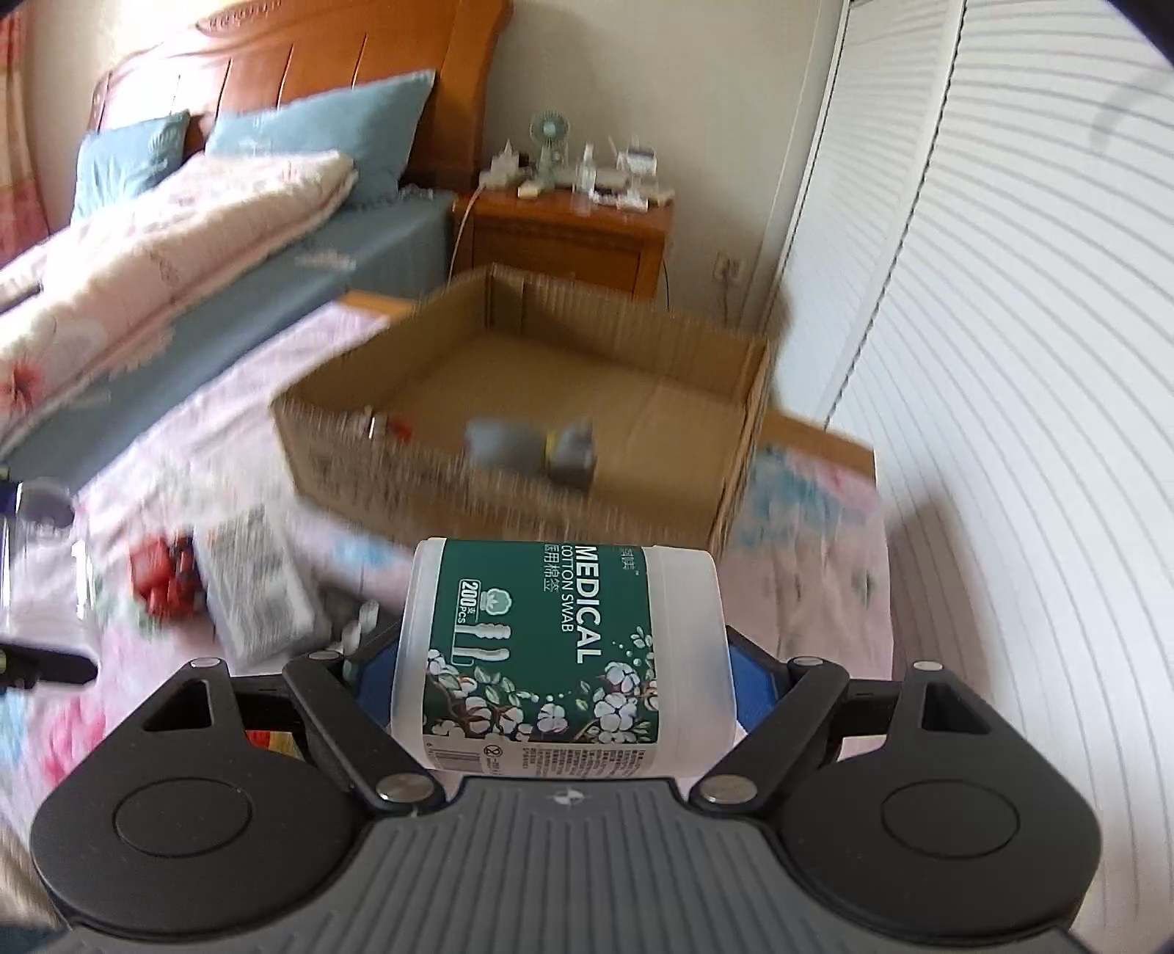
Question: The green label at pixel column 540, row 650 to the box at pixel column 670, row 392, how far?
A: 55.7 centimeters B: 140.1 centimeters C: 35.1 centimeters D: 88.3 centimeters
Answer: C

Question: How much is the width of the green label at pixel column 540, row 650?
A: 2.7 centimeters B: 4.7 centimeters
Answer: B

Question: which one closer to camera, the green label at pixel column 540, row 650 or the box at pixel column 670, row 392?
A: the green label B: the box
Answer: A

